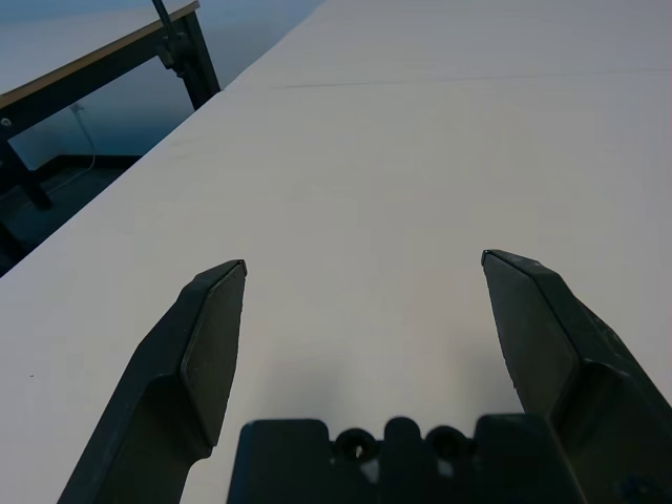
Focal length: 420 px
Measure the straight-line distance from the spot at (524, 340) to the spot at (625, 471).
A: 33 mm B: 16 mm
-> A
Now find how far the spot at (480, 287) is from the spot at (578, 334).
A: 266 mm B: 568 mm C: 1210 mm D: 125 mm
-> D
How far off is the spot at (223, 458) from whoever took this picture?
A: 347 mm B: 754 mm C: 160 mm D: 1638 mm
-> C
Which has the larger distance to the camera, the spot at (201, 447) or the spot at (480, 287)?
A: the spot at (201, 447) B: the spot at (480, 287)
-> B
